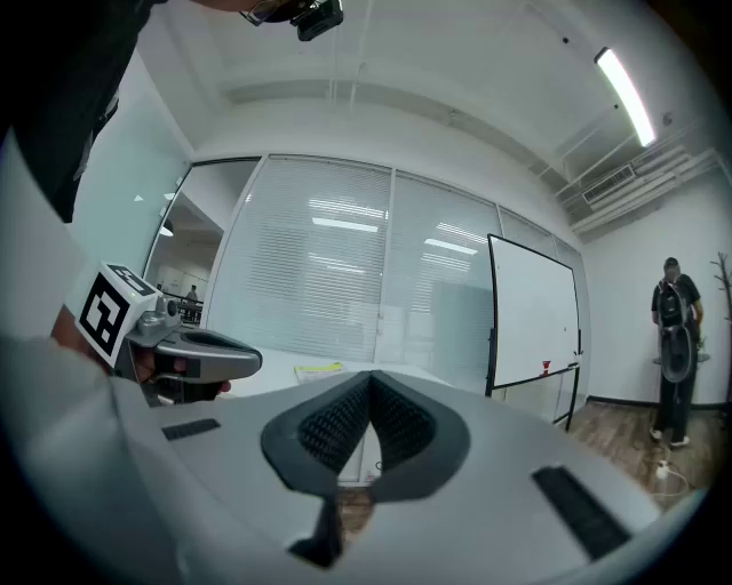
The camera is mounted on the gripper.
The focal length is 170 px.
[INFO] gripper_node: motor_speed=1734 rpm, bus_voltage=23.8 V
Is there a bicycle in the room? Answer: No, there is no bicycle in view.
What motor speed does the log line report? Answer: The log line reports a motor speed of 1734 rpm.
Find the distance between point (268, 211) and the camera. Answer in a sentence. Answer: It's 109.1 centimeters away.
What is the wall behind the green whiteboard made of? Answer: The whiteboard is white, not green; glass panels are behind it.
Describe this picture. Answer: A fisheye view over a gripper's dark fingers shows an office-like room with glass panels and blinds, a whiteboard on a stand, a second handheld gripper with a black-and-white patterned cube, and a person standing on the right.
Estimate, in the real 3D scene, the distance from point (277, 157) to the point @ (320, 369). Answer in a sentence. Answer: That's roughly 170.4 centimeters.
Please tell me the depth of the point @ (320, 369) as seen from the camera. Tell me briefly. Answer: Close to 62.4 centimeters.
